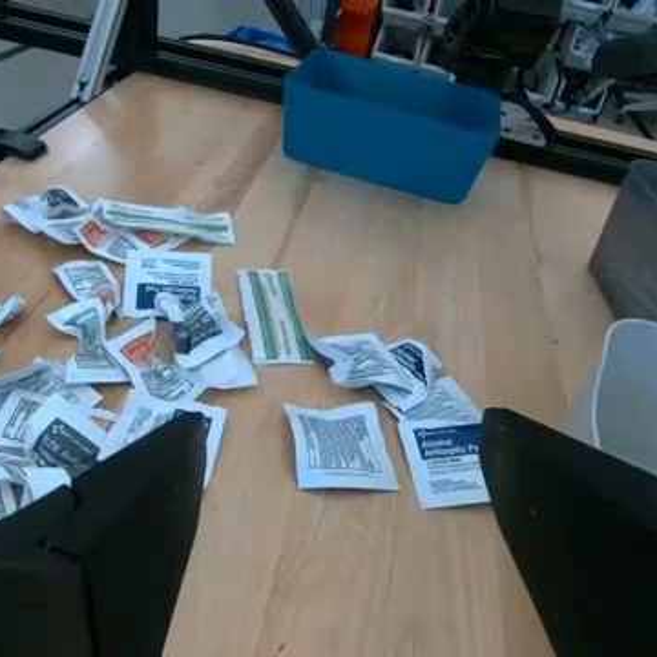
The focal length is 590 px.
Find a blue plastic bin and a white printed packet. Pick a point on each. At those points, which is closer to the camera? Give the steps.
Blue plastic bin: at (387, 126), depth ≈ 48.3 cm
White printed packet: at (440, 444), depth ≈ 29.6 cm
Compare the depths: 29.6 < 48.3
Closer to the camera: white printed packet
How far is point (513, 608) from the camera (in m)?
0.239
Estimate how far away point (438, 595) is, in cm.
23.9
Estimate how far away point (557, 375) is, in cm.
35.9
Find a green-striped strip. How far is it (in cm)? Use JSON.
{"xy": [254, 276], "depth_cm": 38.4}
